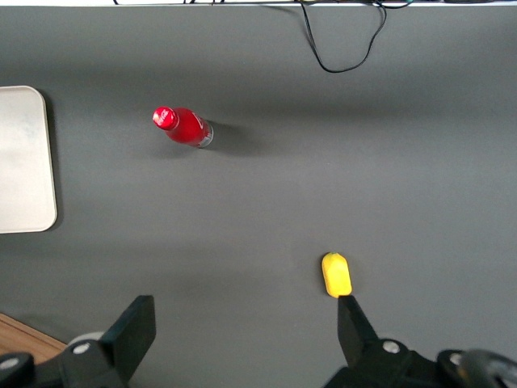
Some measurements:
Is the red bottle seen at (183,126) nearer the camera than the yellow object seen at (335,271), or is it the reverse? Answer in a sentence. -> For the red bottle seen at (183,126) versus the yellow object seen at (335,271), closer to the camera is the red bottle.
